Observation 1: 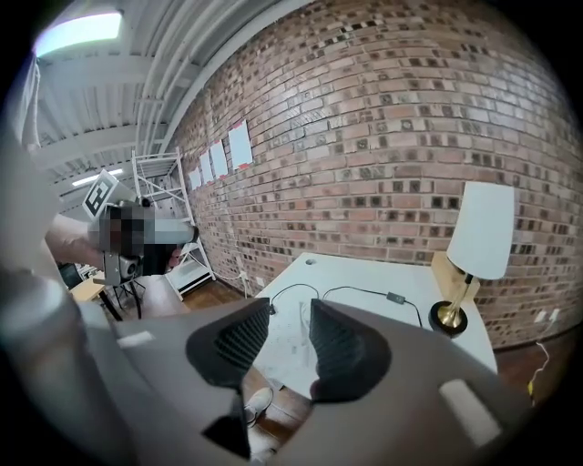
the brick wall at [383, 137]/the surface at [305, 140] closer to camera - The brick wall at [383, 137]
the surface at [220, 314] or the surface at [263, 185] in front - The surface at [220, 314]
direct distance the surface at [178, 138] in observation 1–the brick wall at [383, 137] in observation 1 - 230.3 cm
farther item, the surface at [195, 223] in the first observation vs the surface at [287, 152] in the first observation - The surface at [195, 223] in the first observation
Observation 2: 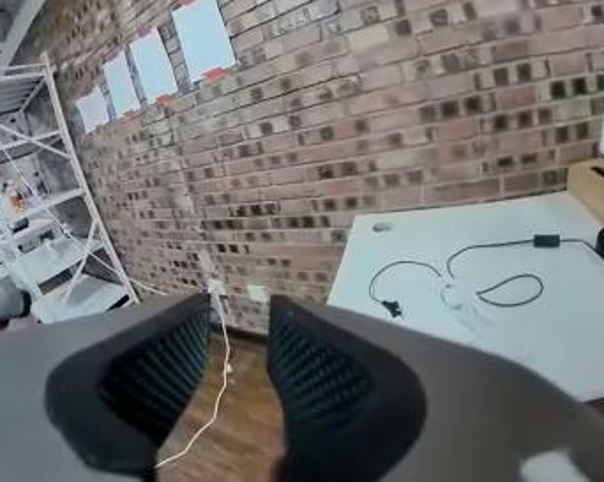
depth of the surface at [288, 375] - 11.1 cm
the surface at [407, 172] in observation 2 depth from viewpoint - 78.8 cm
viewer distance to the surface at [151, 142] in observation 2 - 103.4 cm
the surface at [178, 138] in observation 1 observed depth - 136.5 cm
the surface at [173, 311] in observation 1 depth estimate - 127.7 cm
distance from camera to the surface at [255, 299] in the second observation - 131.4 cm
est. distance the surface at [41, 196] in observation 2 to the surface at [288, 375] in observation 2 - 231.6 cm
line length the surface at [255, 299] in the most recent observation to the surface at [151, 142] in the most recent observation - 90.4 cm
